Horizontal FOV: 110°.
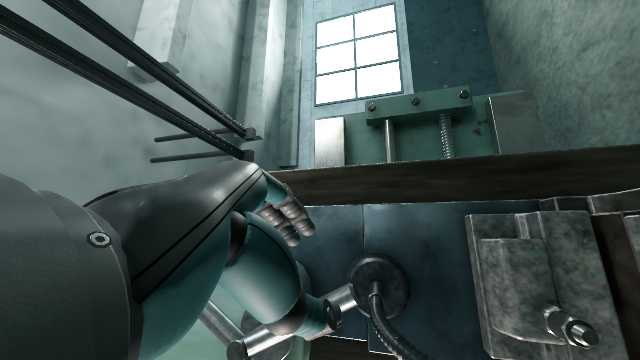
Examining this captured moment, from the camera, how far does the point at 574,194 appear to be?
0.317 m

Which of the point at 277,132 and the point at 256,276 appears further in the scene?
the point at 277,132

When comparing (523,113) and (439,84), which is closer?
(523,113)

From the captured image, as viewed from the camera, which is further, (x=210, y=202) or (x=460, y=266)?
(x=460, y=266)

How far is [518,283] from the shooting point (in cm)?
23.5

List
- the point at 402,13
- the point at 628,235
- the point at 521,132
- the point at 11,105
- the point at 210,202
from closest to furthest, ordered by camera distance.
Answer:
the point at 210,202
the point at 628,235
the point at 521,132
the point at 11,105
the point at 402,13

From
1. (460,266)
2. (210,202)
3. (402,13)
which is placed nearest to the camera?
(210,202)

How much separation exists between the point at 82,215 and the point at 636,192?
39.1 centimetres

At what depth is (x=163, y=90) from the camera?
1810mm

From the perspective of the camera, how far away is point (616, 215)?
0.724 feet

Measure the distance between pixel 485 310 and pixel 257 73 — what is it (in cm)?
310.0

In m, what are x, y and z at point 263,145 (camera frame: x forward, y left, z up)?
(3.305, 0.830, 0.507)

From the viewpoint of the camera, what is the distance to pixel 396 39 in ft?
12.474

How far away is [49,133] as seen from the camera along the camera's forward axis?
1.171 m

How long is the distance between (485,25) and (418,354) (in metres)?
4.797

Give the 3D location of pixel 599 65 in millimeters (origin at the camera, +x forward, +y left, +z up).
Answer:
(1739, -2161, 885)

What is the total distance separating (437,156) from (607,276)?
38.5 cm

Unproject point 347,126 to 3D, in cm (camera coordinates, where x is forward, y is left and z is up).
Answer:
(67.4, -8.2, 16.0)

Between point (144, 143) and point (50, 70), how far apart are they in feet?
1.862

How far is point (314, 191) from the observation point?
42.5 cm

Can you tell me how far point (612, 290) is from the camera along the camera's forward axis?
0.752 feet

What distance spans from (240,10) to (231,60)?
2.692 ft

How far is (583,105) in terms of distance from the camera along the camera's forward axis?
6.217ft
